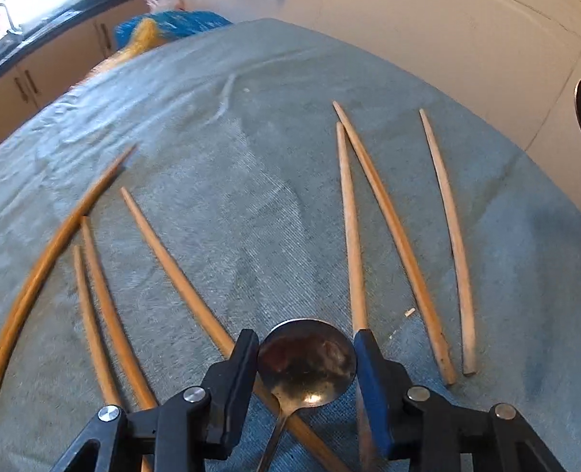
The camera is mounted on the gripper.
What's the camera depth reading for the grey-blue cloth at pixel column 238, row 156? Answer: 209 millimeters
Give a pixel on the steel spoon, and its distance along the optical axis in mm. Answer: column 307, row 363, 108 millimeters
